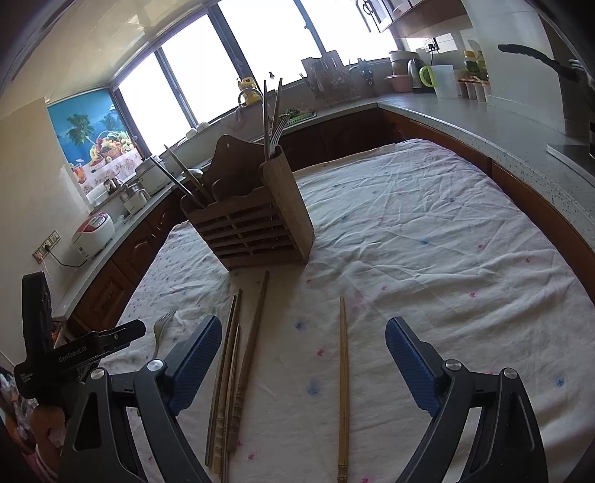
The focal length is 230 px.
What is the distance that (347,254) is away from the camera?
280 millimetres

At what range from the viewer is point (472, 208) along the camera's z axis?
0.245 metres

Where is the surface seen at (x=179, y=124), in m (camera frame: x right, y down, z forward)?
(-1.198, -1.272, 1.728)

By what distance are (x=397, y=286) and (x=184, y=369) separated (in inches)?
7.96

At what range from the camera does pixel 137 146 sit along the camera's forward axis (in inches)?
69.31

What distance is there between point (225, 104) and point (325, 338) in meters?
2.136

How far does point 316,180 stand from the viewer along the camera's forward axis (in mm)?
493

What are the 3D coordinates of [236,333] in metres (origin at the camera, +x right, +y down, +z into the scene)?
(-0.076, 0.092, 0.249)

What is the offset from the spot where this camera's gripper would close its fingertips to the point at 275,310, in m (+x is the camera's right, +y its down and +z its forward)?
(-0.032, 0.027, 0.130)

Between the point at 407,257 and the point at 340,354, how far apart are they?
0.430 feet

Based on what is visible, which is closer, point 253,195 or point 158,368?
point 158,368

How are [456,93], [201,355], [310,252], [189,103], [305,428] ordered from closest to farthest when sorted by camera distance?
[201,355], [305,428], [310,252], [456,93], [189,103]

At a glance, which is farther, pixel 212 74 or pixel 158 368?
pixel 212 74

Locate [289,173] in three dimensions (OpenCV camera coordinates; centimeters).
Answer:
(-1.6, -10.3, 27.7)

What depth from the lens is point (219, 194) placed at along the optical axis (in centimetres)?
25.9

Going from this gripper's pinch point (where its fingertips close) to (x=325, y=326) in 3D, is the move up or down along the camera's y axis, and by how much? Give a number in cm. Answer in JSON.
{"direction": "down", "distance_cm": 3.4}

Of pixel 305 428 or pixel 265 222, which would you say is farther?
pixel 265 222

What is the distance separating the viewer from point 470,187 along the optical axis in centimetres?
27.6

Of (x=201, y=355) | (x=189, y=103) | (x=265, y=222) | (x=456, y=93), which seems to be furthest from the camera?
(x=189, y=103)

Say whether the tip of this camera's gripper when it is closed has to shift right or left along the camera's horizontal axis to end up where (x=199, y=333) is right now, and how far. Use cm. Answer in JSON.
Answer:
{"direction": "left", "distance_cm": 4.8}

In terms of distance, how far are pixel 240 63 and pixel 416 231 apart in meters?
2.034

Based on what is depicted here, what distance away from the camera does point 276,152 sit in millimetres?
264

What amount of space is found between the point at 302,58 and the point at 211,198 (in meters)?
1.812

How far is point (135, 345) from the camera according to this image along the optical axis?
0.302m

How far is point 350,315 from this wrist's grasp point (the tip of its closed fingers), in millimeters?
101

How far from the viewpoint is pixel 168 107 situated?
1.600 metres

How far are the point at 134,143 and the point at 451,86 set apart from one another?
269.3 centimetres
